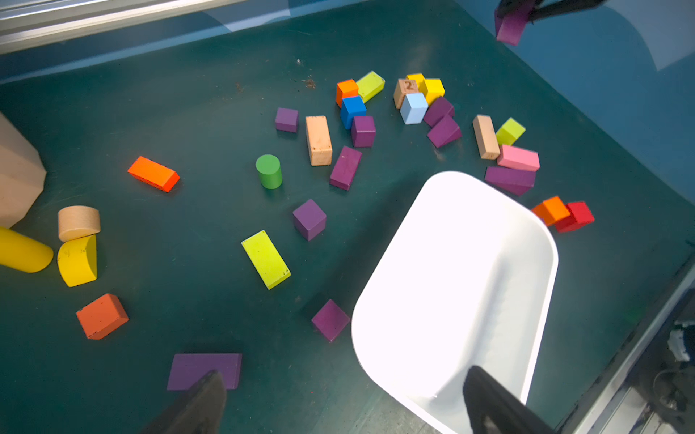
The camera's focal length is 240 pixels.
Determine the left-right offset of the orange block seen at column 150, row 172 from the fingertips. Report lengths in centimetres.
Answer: Left: 23.6 centimetres.
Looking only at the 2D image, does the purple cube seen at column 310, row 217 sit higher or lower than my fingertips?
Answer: Higher.
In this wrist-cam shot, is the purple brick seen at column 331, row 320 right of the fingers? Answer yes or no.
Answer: No.
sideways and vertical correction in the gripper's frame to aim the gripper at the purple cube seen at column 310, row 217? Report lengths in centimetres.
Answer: Left: 3.9 centimetres; down: 2.5 centimetres.
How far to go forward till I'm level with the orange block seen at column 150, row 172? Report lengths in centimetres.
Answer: 23.6 centimetres.
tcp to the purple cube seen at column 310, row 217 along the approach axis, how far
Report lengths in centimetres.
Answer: 19.9 centimetres.
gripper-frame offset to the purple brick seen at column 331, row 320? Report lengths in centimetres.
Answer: Left: 1.1 centimetres; down: 9.5 centimetres; forward: 12.1 centimetres.
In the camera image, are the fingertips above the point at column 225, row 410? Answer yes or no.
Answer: Yes.
